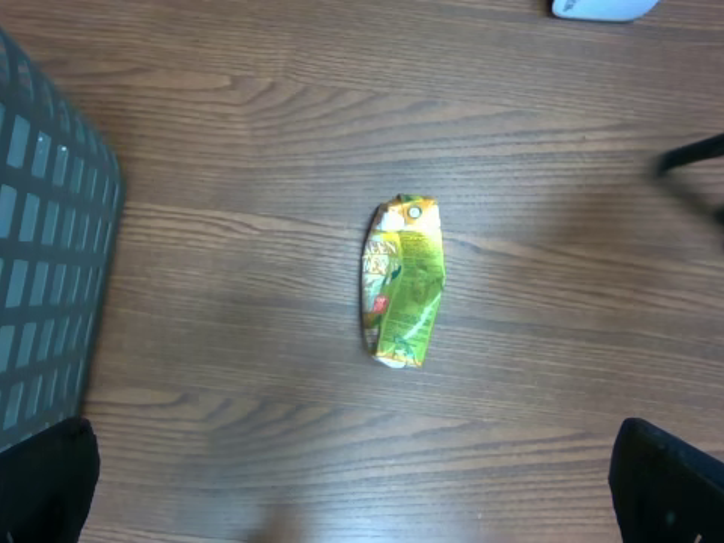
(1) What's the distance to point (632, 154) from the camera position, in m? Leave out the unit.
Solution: 0.46
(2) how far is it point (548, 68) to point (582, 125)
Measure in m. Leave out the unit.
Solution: 0.06
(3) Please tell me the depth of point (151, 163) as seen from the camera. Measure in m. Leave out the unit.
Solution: 0.43
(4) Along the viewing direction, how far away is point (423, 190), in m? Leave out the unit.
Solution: 0.44
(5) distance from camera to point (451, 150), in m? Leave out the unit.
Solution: 0.45
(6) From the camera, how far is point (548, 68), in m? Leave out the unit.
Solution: 0.45
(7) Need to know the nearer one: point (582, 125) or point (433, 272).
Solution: point (433, 272)
